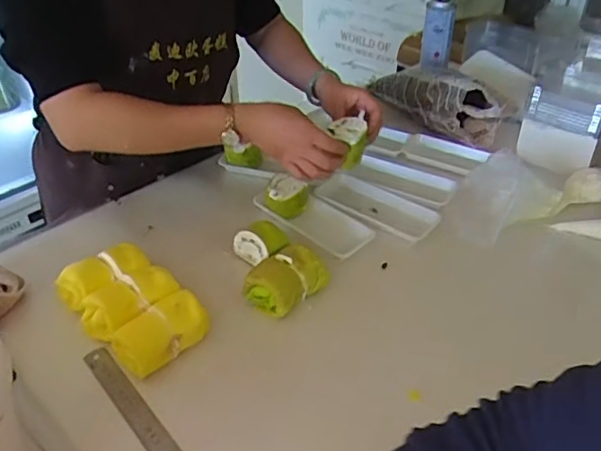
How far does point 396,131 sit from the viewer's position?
1.047 metres

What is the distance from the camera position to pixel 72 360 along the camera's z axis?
2.181 ft

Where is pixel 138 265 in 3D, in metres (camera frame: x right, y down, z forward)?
(-0.209, 0.052, 0.730)

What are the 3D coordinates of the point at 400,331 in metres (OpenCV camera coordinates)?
(0.141, 0.151, 0.788)

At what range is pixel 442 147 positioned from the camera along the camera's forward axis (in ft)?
3.378

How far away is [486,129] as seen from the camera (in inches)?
42.57

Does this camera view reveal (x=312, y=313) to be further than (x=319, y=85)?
No

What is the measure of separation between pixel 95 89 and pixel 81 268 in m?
0.233

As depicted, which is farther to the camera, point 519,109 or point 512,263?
point 519,109

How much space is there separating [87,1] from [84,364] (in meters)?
0.462

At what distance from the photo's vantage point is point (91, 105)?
0.732 metres

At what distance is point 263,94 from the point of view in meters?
1.133

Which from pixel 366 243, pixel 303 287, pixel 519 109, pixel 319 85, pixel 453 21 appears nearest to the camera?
pixel 303 287

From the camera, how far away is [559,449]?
326 mm

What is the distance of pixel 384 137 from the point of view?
1.051m

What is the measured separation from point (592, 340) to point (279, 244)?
0.477 metres

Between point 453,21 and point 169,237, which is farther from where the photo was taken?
point 453,21

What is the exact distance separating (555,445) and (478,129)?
0.847 m

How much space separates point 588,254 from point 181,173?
664mm

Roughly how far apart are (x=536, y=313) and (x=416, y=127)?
418 millimetres

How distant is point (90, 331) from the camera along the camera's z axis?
0.688m

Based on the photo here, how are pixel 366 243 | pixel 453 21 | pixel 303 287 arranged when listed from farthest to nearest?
pixel 453 21, pixel 366 243, pixel 303 287

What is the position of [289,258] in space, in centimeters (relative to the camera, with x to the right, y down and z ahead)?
(-1.4, 4.3, 73.9)
